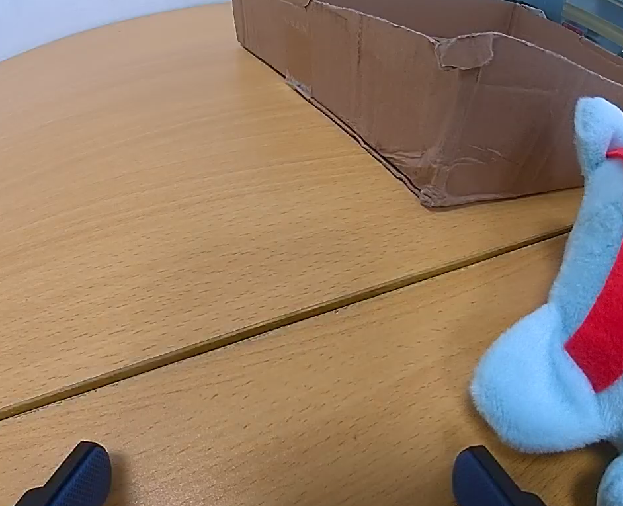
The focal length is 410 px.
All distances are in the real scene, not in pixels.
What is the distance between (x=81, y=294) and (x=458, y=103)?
189 mm

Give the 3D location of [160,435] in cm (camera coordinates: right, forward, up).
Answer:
(-5.1, 12.2, -6.1)

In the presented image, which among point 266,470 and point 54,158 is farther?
point 54,158

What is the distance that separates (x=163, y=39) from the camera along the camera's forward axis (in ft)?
1.56

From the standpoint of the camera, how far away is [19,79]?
425 millimetres

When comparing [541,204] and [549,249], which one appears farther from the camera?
[541,204]

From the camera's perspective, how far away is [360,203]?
0.700 ft

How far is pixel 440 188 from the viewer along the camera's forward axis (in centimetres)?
20.4

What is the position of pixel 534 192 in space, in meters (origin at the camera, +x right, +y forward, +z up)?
(0.146, 0.239, 0.045)

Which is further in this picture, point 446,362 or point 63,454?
point 446,362

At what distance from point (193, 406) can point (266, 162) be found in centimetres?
15.2

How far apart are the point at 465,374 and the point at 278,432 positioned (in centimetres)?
7.7

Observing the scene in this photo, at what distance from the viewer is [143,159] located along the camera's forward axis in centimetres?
24.1

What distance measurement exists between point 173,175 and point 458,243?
161mm

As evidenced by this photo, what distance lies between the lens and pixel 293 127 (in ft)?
0.89

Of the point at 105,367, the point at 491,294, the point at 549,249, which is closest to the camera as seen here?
the point at 105,367

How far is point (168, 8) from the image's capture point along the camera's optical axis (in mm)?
656

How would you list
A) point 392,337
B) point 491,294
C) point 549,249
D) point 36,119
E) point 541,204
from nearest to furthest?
point 392,337, point 491,294, point 549,249, point 541,204, point 36,119

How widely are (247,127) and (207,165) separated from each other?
5.1 centimetres

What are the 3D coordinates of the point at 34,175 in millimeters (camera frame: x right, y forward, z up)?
(-188, 233, 62)

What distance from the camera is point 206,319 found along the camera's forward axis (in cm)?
15.6

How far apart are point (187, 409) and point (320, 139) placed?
18.8 centimetres

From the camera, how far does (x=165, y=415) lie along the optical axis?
12.7 cm
